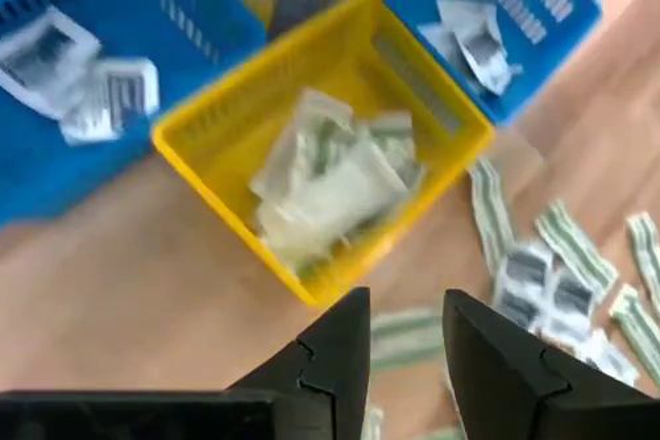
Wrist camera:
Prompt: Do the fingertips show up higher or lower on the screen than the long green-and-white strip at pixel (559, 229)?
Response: Lower

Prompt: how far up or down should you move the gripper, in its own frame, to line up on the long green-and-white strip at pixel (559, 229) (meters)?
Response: Down 0.05 m

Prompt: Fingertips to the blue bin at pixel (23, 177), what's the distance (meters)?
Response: About 0.22 m

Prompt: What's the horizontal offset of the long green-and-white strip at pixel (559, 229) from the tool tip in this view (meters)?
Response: Right 0.13 m

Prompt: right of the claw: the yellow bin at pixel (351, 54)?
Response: No

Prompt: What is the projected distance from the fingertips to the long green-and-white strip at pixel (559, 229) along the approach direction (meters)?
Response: About 0.22 m

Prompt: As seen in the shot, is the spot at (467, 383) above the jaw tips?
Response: No

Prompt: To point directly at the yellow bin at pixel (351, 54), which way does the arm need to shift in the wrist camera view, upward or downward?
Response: Up

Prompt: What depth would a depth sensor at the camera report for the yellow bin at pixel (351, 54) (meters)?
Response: About 0.27 m

